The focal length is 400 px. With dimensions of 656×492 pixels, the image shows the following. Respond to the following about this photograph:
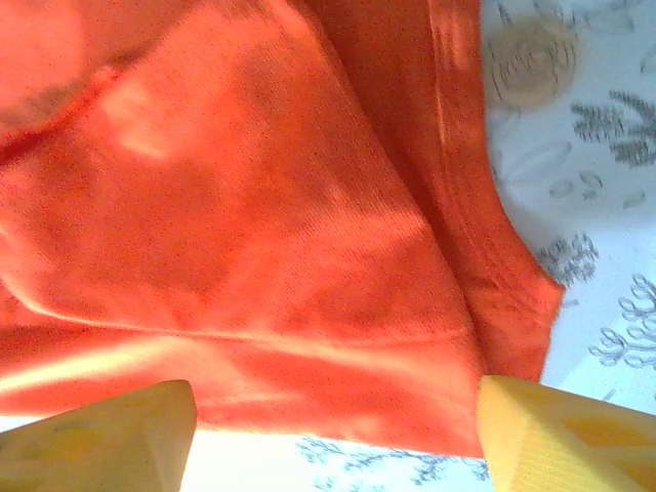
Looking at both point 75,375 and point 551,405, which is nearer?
point 551,405

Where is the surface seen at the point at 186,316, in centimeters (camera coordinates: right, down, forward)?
(-5.5, 2.7, 15.2)

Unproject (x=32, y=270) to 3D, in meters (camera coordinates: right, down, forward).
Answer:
(-0.111, 0.009, 0.148)

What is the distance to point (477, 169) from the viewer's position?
0.415 ft

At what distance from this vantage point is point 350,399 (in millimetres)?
152

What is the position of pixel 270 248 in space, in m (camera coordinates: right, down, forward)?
(-0.021, 0.001, 0.141)

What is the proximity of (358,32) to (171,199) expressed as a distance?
0.087m

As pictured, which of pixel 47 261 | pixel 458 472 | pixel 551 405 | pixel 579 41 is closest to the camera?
pixel 551 405

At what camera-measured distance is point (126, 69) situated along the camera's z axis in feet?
0.444

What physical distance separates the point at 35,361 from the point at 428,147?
0.195 meters

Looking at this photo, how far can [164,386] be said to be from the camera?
3.35 inches

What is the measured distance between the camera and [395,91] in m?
0.126

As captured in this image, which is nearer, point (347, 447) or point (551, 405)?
point (551, 405)

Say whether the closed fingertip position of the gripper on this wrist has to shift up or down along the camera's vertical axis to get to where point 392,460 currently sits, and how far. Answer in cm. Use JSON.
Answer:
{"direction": "down", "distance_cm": 5.7}

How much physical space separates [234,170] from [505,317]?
4.20 inches

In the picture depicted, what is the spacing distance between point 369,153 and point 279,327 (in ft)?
0.220

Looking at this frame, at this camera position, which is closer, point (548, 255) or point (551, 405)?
point (551, 405)

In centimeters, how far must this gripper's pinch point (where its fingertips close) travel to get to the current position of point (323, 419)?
7.5

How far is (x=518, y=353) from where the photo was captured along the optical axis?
0.142 meters

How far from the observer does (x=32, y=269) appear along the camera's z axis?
0.148 meters

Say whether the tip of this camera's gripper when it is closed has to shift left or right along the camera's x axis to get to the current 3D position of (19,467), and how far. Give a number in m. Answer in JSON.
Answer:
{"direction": "left", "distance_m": 0.047}

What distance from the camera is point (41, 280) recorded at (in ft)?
0.487

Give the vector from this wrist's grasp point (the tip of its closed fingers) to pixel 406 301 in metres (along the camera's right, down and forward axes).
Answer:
(0.023, -0.017, 0.038)

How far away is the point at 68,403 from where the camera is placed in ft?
0.622

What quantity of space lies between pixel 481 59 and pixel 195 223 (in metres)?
0.110

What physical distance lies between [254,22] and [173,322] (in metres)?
0.109

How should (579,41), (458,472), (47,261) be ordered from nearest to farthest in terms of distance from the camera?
1. (579,41)
2. (47,261)
3. (458,472)
